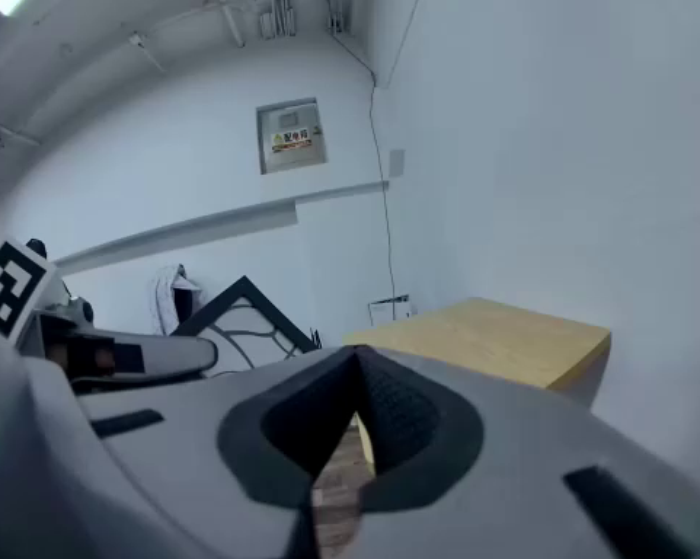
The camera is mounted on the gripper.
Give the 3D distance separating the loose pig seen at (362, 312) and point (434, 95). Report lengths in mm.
No loose pig in this image.
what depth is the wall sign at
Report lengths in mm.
1314
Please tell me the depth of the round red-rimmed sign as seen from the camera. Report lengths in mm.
Round red-rimmed sign not visible.
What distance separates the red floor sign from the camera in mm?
Not visible.
